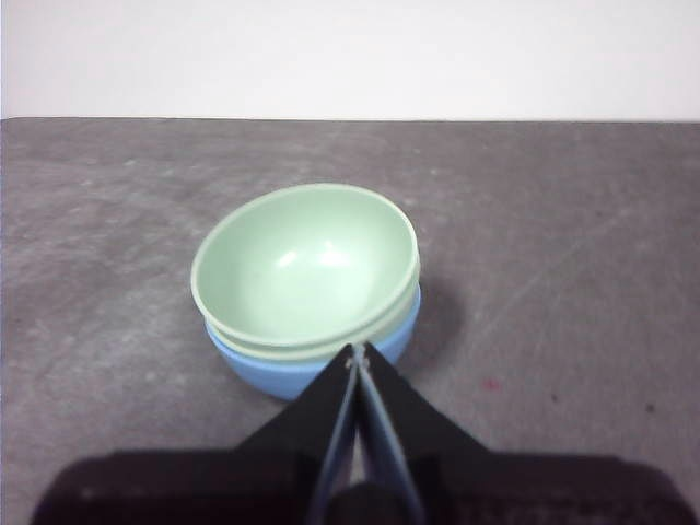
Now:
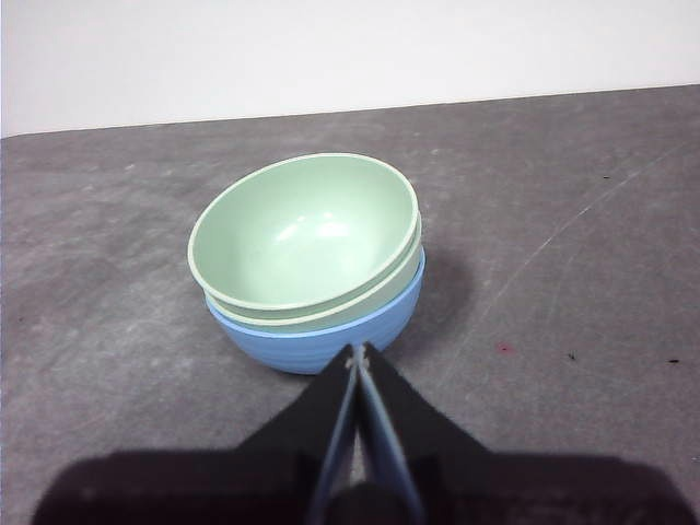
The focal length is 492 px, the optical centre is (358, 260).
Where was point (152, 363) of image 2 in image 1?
[147, 377]
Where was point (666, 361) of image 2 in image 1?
[643, 408]
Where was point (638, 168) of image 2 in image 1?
[630, 206]
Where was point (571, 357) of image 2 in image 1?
[554, 397]
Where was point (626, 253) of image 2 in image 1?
[612, 294]
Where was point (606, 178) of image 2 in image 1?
[598, 215]
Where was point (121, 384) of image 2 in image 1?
[117, 397]
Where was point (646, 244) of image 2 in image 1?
[633, 287]
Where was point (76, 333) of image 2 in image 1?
[71, 339]
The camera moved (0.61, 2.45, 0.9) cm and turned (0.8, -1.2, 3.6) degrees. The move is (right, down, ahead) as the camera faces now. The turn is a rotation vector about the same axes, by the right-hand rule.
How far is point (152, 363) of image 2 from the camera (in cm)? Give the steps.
Match in image 1: (147, 377)
Lens distortion: small
Corrected for the turn = (147, 377) rotated by (-0.8, 1.2, -3.6) degrees = (166, 396)
Parallax in y = 396 − 363 = 33 px
Pixels from centre = 396 − 260 = 136 px
Depth = (focal length × move down − pixels from centre × move ahead) ÷ parallax = (492 × 2.45 − 136 × 0.9) ÷ 33 = (1205.4 − 122.4) ÷ 33 = 1083 ÷ 33 = 32.8 cm
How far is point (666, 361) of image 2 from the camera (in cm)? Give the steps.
Match in image 1: (643, 408)
Lens distortion: small
Corrected for the turn = (643, 408) rotated by (-0.8, 1.2, -3.6) degrees = (667, 399)
Parallax in y = 399 − 361 = 38 px
Pixels from centre = 399 − 260 = 139 px
Depth = (focal length × move down − pixels from centre × move ahead) ÷ parallax = (492 × 2.45 − 139 × 0.9) ÷ 38 = (1205.4 − 125.1) ÷ 38 = 1080.3 ÷ 38 = 28.4 cm
